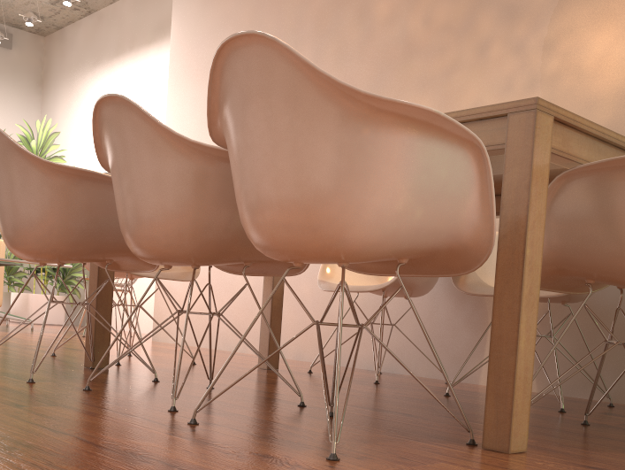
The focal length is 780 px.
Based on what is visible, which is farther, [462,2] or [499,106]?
[462,2]

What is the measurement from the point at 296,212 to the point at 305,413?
2.52ft

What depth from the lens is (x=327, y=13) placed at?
499cm

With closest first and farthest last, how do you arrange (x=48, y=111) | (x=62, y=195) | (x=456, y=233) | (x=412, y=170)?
(x=412, y=170), (x=456, y=233), (x=62, y=195), (x=48, y=111)

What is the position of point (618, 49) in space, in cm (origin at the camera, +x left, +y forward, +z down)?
(-133, 357, -80)

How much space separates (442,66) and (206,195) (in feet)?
7.94

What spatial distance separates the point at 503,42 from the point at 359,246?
2.64m

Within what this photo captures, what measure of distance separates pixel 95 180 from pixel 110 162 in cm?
34

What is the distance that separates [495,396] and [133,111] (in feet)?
4.06

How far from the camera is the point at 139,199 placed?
7.41 feet

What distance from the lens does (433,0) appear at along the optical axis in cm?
438

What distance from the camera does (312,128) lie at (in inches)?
65.0

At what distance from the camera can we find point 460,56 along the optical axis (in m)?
4.20

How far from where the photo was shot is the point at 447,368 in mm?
3983

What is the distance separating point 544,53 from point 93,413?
2.84 metres

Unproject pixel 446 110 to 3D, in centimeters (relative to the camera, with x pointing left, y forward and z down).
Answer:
(-70, 422, -64)

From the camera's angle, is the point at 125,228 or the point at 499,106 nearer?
the point at 499,106

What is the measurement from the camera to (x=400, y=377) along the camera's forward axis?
13.0 feet

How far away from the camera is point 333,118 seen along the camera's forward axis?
1633mm

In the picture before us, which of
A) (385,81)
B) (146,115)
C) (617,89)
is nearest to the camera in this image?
(146,115)

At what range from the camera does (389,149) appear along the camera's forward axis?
165 cm

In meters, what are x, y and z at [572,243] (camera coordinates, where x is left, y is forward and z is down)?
(-0.67, 2.04, 0.02)

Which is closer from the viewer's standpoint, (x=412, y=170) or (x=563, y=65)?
(x=412, y=170)
